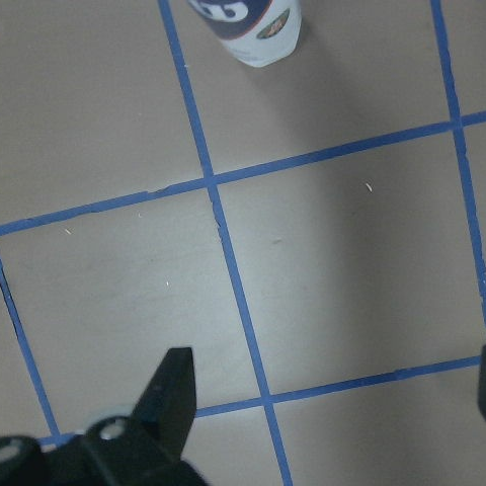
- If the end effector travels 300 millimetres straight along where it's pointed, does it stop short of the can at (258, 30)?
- No
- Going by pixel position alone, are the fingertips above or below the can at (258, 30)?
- Below
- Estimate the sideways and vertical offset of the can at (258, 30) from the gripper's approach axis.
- Left by 1.8 inches, up by 5.8 inches
